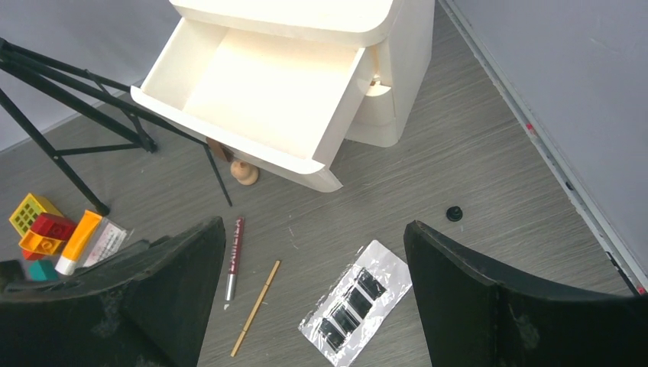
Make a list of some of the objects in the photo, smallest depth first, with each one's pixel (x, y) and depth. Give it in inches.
black metal tripod: [35, 69]; 16.0 in
white drawer cabinet: [281, 84]; 16.1 in
small black rubber cap: [453, 213]; 17.7 in
clear plastic packet: [343, 320]; 18.1 in
dark red pen: [234, 258]; 20.6 in
wooden knob: [246, 173]; 21.0 in
toy building block: [32, 241]; 23.0 in
toy building block: [46, 225]; 23.1 in
toy building block: [32, 206]; 25.1 in

